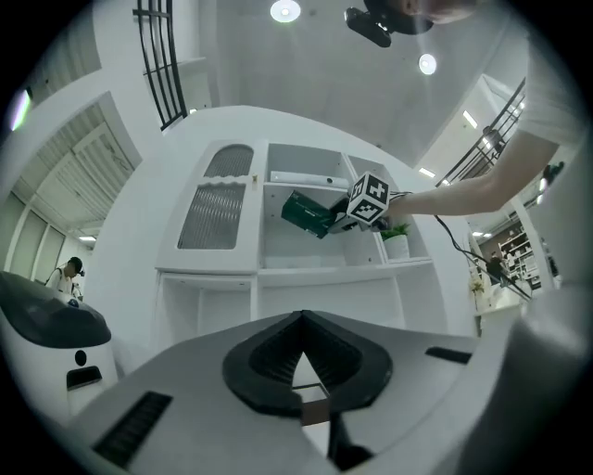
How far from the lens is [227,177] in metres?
0.45

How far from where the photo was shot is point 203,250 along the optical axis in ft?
1.07

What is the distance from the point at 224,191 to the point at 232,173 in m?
0.10

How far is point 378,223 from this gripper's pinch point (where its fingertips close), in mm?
300

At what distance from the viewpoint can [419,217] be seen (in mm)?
918

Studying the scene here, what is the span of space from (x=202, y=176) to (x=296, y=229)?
18.47 inches

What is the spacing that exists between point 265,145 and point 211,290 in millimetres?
687

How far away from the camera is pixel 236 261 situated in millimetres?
329

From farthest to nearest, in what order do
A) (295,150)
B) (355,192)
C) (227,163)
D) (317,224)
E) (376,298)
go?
(295,150) → (376,298) → (227,163) → (317,224) → (355,192)

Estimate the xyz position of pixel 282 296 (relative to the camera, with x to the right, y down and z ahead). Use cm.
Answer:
(-6.5, 22.9, 54.0)

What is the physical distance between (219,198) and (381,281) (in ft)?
2.63

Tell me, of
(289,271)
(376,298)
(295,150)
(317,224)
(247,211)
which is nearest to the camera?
(289,271)

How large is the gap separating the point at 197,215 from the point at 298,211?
1.043ft

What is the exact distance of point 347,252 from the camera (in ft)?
2.09

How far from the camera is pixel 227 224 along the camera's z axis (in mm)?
374

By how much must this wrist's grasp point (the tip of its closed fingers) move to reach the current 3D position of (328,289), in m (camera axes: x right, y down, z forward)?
(0.123, 0.165, 0.472)

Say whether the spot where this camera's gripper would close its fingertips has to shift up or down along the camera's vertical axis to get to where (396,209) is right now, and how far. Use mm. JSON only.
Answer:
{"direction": "up", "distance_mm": 126}

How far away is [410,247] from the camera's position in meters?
0.55

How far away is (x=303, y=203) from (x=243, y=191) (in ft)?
0.67

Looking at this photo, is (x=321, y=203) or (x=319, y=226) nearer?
(x=319, y=226)

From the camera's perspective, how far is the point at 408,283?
583mm

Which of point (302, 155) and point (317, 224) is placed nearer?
point (317, 224)

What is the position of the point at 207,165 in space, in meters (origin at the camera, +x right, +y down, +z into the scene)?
(-0.370, -0.302, 0.470)

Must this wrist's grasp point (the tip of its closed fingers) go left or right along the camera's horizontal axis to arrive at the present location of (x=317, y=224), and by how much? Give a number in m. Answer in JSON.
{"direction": "right", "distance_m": 0.053}

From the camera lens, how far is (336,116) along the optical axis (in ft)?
9.64

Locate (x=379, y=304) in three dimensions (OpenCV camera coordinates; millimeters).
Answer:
(391, 313, 585)

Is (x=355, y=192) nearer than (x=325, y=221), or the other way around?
(x=355, y=192)
